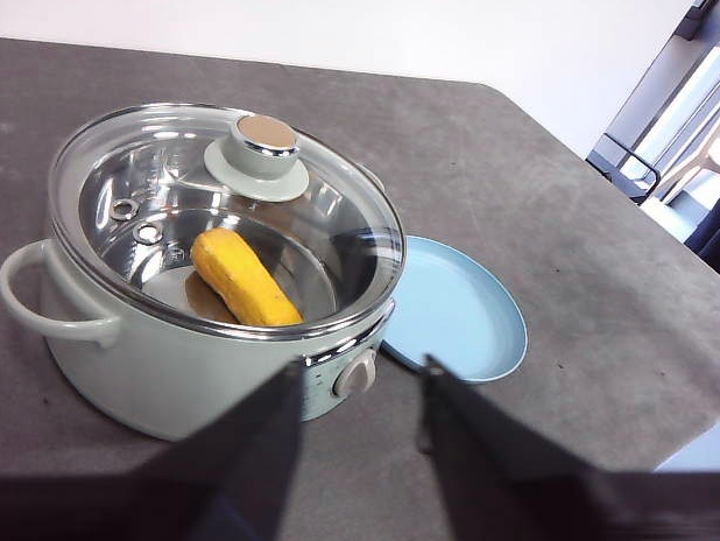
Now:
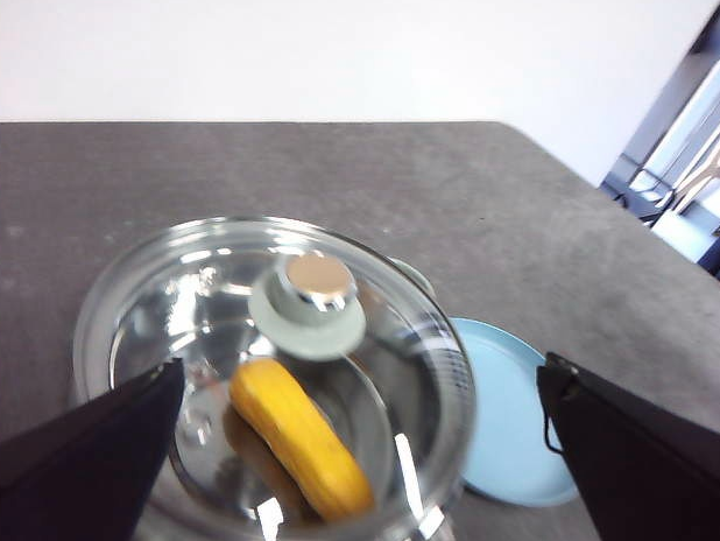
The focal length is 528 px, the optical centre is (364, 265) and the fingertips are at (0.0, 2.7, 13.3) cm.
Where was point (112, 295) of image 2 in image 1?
[84, 153]
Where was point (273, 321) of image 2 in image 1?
[226, 171]
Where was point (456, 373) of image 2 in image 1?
[392, 244]
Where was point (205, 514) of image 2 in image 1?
[156, 299]
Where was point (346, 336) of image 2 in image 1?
[291, 188]
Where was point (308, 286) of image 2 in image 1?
[257, 137]
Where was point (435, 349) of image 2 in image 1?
[376, 227]
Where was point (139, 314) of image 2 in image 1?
[110, 181]
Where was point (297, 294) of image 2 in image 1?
[246, 141]
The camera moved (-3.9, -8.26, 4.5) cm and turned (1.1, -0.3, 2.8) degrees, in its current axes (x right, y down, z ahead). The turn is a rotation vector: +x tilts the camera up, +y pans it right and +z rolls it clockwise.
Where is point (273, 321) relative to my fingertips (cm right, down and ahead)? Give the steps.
Match in image 1: (226, 171)
Lens distortion: small
Corrected for the turn = (226, 171) rotated by (-1.1, 0.3, -2.8) degrees = (225, 188)
Shift in y = 188 - 321 = -133 px
Pixels from centre = 188 - 265 = -77 px
Depth = (focal length * move down - pixels from centre * move ahead) / shift = (528 * (-8.26) - (-77) * 4.5) / (-133) = (-4361.28 - (-346.5)) / (-133) = -4014.78 / (-133) = 30.2 cm
Right of the camera = (x - centre x) * depth / focal length = (273 - 364) * 30.2 / 528 = -5.2 cm
Down from the camera = (y - centre y) * depth / focal length = (321 - 265) * 30.2 / 528 = 3.2 cm
From the fingertips = (right, down, depth) - fingertips = (-5.2, 3.2, 30.2) - (0.0, 2.7, 13.3) = (-5.2, 0.5, 16.9) cm
Between the fingers? no
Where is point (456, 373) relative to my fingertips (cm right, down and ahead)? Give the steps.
Match in image 1: (392, 244)
Lens distortion: small
Corrected for the turn = (392, 244) rotated by (-1.1, 0.3, -2.8) degrees = (394, 253)
Shift in y = 253 - 373 = -120 px
Pixels from centre = 253 - 265 = -12 px
Depth = (focal length * move down - pixels from centre * move ahead) / shift = (528 * (-8.26) - (-12) * 4.5) / (-120) = (-4361.28 - (-54)) / (-120) = -4307.28 / (-120) = 35.9 cm
Right of the camera = (x - centre x) * depth / focal length = (456 - 364) * 35.9 / 528 = 6.3 cm
Down from the camera = (y - centre y) * depth / focal length = (373 - 265) * 35.9 / 528 = 7.3 cm
From the fingertips = (right, down, depth) - fingertips = (6.3, 7.3, 35.9) - (0.0, 2.7, 13.3) = (6.3, 4.6, 22.6) cm
Between the fingers? no
